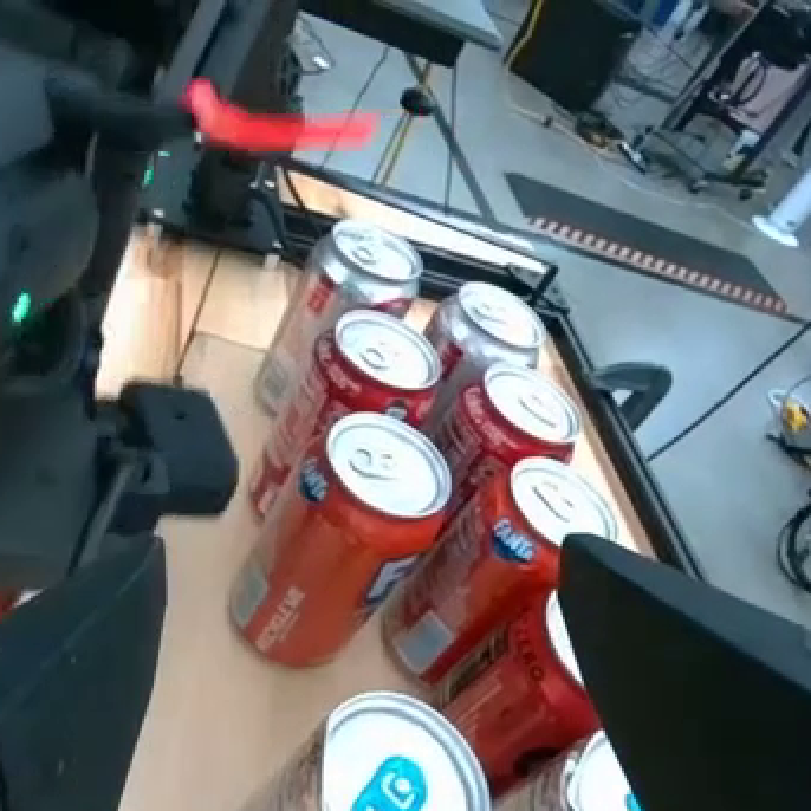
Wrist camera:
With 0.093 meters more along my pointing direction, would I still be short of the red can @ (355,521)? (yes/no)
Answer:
yes
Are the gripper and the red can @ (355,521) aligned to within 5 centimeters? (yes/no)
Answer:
no
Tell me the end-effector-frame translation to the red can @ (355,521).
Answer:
0.011 meters right, 0.080 meters down, 0.167 meters forward
